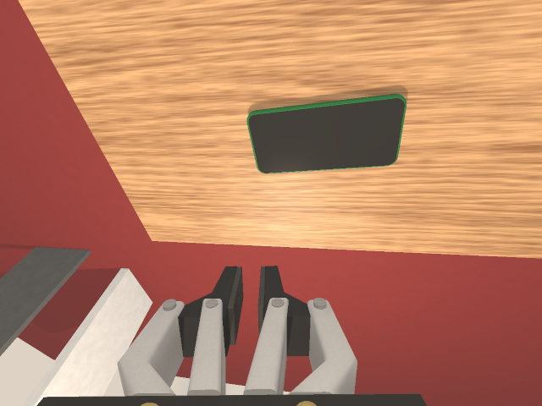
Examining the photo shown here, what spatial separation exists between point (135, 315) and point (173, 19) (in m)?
2.654

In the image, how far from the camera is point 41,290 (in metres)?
1.809

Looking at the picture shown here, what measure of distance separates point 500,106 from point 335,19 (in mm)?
158

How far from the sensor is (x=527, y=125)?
0.722ft

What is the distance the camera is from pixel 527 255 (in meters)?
0.312

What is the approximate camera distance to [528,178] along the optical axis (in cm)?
25.0

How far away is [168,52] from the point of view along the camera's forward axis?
0.728 ft

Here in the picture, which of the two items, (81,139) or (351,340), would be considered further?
(351,340)

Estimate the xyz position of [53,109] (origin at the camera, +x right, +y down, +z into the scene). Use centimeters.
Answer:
(-113.6, -48.9, 131.2)

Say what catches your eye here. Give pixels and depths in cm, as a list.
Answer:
- phone [328, 134]: 24.1 cm

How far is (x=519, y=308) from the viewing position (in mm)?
1819

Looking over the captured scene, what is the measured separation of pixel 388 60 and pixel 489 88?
0.087 m

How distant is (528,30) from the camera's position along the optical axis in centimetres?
18.1

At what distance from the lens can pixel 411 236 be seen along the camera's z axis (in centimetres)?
31.8

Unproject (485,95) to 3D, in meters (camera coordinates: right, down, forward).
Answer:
(0.179, -0.090, 0.210)

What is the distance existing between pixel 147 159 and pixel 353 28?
9.80 inches

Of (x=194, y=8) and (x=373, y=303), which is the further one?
(x=373, y=303)

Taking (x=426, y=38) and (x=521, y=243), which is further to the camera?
(x=521, y=243)
